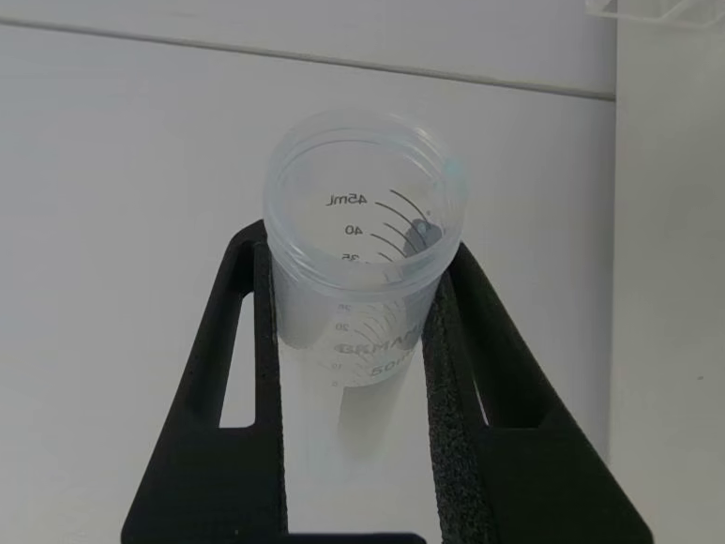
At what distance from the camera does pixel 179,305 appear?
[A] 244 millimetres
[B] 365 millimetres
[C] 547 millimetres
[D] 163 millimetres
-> [B] 365 millimetres
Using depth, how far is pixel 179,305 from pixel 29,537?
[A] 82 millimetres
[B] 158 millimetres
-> [B] 158 millimetres
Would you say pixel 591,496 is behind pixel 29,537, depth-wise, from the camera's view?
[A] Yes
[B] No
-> [B] No
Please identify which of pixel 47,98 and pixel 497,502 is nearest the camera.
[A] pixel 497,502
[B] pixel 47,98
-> [A] pixel 497,502
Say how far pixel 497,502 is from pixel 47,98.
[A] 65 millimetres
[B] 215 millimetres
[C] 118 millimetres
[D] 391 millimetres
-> [D] 391 millimetres
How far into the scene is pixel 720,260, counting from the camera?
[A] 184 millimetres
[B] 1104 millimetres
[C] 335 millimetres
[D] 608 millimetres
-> [C] 335 millimetres
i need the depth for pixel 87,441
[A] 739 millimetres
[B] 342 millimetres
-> [B] 342 millimetres
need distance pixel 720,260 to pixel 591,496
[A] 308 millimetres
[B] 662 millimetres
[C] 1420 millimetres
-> [A] 308 millimetres
